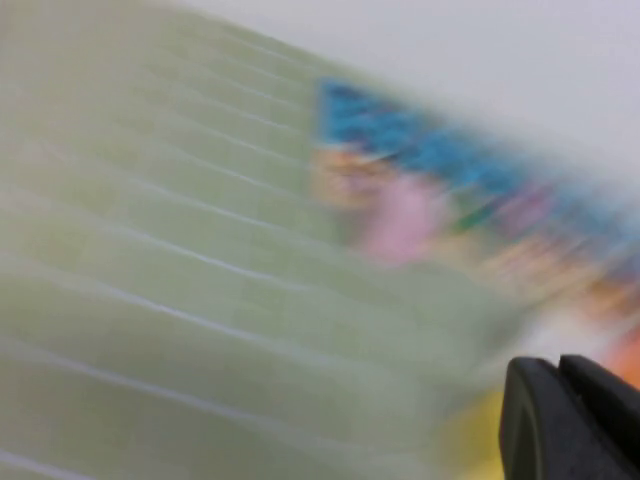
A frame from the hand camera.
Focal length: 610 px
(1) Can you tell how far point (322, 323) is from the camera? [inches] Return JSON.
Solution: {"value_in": 11.7}
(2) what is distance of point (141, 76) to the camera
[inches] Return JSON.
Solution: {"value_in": 17.4}
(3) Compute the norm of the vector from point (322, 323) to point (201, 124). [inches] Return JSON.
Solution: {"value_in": 7.2}
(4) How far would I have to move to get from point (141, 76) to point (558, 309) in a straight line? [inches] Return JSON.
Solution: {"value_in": 12.9}
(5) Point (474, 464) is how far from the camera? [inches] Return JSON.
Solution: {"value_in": 10.8}
